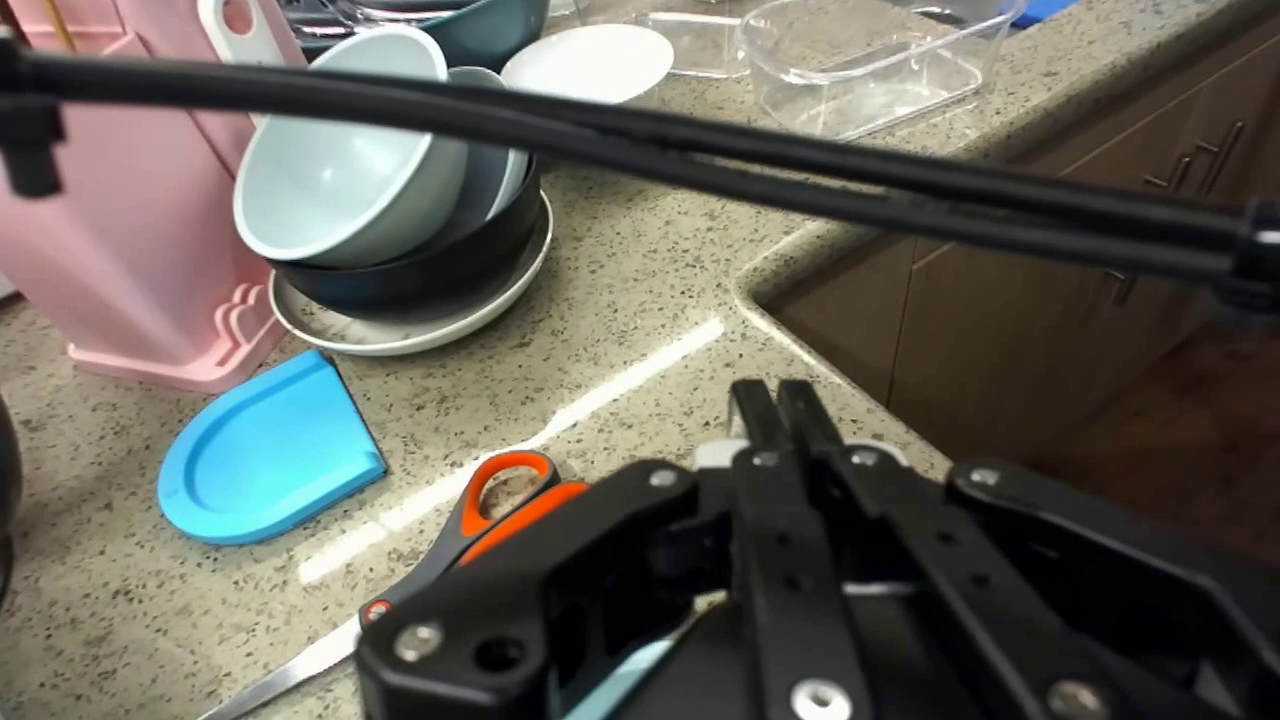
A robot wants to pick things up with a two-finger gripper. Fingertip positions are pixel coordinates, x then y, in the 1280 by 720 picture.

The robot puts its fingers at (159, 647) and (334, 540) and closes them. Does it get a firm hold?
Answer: No

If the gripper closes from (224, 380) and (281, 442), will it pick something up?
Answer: No

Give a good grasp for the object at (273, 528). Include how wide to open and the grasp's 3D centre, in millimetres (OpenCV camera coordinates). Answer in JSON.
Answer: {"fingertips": [[149, 521], [270, 454]], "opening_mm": 63, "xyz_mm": [-226, 66, 383]}

